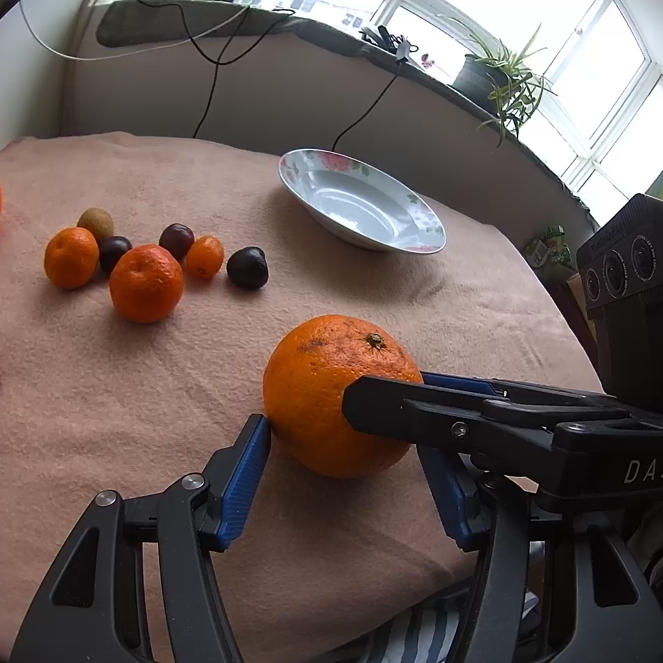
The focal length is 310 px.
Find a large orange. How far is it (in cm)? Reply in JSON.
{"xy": [308, 371], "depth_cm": 11.1}
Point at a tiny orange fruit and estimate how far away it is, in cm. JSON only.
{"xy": [206, 254], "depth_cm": 17.0}
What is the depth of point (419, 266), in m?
0.298
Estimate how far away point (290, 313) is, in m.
0.189
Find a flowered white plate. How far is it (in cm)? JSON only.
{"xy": [356, 201], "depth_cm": 31.8}
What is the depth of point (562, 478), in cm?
5.0
